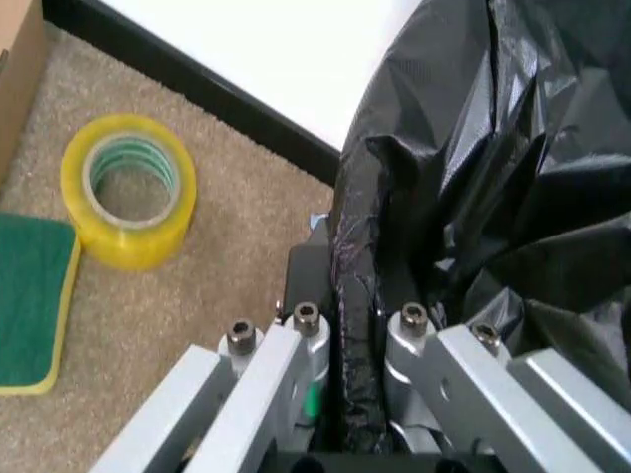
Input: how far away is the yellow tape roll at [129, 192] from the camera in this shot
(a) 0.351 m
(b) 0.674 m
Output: a
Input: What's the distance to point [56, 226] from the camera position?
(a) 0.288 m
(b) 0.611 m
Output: a
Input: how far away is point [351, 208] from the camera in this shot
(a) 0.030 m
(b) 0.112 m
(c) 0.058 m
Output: b
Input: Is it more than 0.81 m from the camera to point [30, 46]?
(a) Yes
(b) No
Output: b
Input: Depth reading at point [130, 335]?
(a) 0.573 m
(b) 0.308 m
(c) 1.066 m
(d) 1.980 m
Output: b
